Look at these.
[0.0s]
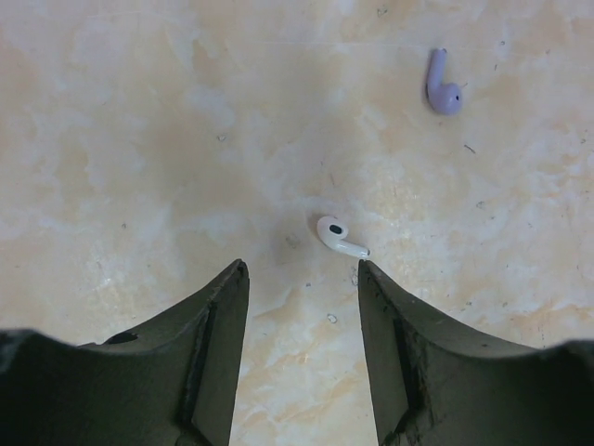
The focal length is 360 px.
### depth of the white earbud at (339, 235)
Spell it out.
Nineteen centimetres

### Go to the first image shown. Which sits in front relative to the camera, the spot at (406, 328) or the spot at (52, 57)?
The spot at (406, 328)

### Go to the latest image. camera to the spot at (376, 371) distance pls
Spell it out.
Eleven centimetres

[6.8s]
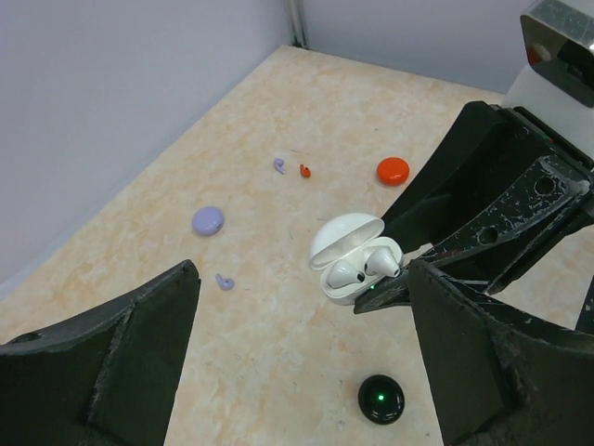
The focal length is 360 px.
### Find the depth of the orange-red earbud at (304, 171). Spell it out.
Sixty centimetres

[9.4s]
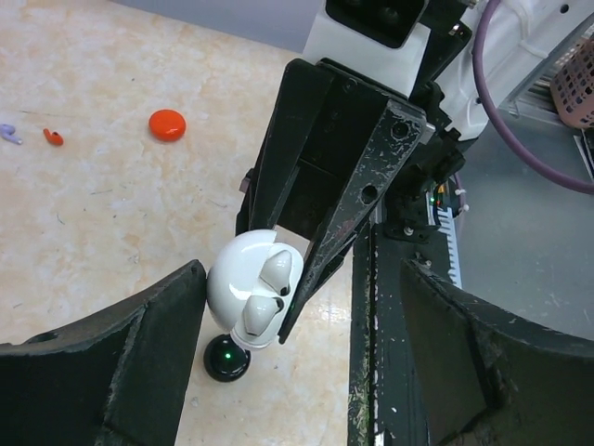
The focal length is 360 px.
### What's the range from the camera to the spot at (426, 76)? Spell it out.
Twenty-four centimetres

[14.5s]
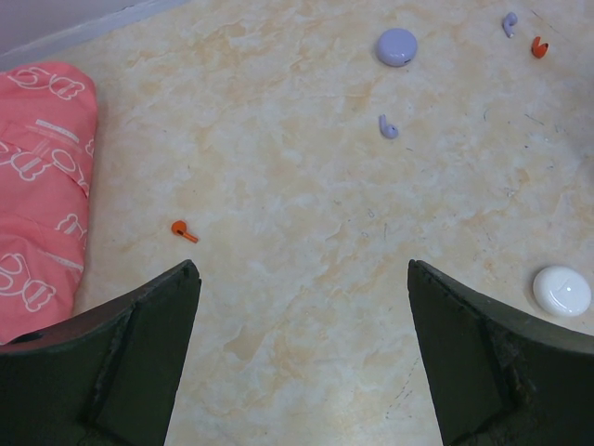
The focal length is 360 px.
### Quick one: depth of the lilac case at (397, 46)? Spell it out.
Forty-four centimetres

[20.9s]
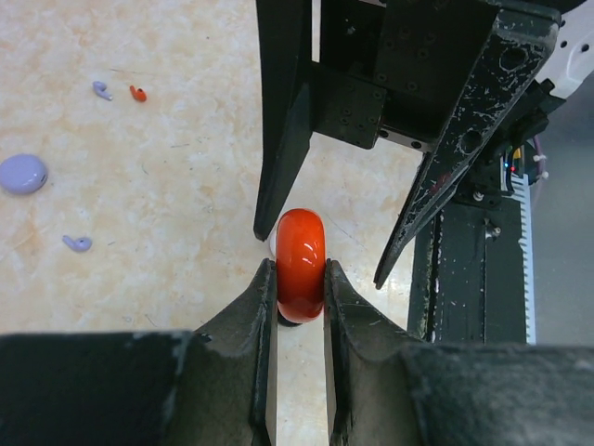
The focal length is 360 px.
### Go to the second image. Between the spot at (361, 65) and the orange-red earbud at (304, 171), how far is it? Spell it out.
Thirty-one centimetres

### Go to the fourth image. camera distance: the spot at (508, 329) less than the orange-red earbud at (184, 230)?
Yes

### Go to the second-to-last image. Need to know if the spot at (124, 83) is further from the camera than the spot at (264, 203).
Yes

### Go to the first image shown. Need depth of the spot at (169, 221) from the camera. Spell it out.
Eighteen centimetres

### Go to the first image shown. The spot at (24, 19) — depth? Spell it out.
Sixteen centimetres

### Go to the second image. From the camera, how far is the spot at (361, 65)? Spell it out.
Seventy-five centimetres

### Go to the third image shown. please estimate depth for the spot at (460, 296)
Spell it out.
Ten centimetres

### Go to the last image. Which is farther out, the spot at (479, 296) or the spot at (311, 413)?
The spot at (479, 296)

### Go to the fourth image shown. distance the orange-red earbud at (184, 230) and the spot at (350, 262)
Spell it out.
Eighteen centimetres

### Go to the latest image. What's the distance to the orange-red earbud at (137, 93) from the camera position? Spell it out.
Forty-nine centimetres

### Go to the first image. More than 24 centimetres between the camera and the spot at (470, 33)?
No

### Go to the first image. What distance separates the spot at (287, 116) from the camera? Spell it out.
Eighteen centimetres

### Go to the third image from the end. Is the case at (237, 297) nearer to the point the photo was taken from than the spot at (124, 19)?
Yes

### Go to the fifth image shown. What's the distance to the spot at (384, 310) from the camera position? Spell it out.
Forty-three centimetres

